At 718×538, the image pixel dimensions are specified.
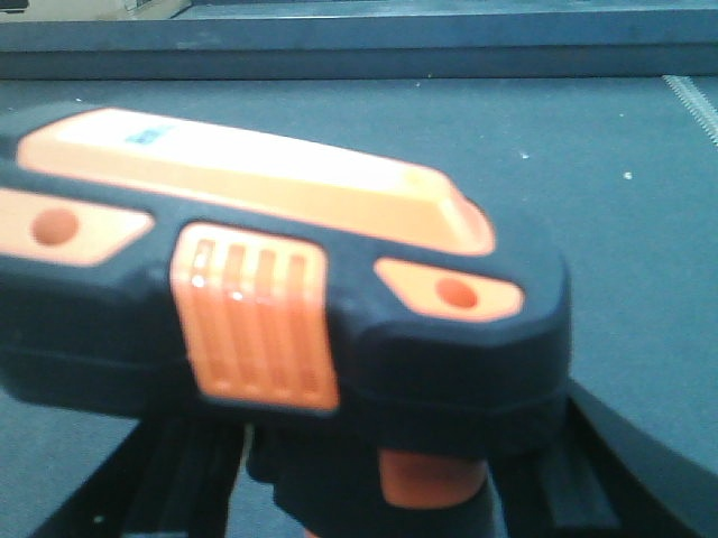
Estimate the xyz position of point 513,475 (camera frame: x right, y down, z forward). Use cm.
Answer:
(2.4, 3.6, 8.7)

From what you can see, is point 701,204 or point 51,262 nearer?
point 51,262

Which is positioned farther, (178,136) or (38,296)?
(178,136)

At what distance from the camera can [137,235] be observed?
66 mm

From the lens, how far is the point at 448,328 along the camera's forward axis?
6.4 cm

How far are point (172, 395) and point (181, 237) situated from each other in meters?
0.021

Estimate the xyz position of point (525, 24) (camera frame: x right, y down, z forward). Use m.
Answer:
(0.189, -0.259, 0.641)

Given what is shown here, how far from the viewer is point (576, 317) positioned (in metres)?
0.405

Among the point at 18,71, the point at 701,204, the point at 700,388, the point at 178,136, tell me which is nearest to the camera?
the point at 178,136

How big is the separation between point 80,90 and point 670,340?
74.3cm

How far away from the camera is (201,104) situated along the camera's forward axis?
0.711 m

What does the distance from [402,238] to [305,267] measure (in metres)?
0.014

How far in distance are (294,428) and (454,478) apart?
3.2 centimetres

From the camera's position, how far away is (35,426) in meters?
0.365

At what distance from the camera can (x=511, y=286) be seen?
70mm

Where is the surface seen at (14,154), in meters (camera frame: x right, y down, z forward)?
(-0.046, -0.013, 0.074)

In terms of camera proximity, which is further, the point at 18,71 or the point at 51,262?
the point at 18,71

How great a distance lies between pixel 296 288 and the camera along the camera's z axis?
6.6 centimetres

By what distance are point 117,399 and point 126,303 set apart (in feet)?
0.054

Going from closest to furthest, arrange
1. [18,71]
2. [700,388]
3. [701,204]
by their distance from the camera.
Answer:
1. [700,388]
2. [701,204]
3. [18,71]

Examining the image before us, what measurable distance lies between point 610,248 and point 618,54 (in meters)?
0.310

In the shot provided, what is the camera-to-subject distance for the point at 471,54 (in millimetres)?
667

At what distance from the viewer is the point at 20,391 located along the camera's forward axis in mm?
71
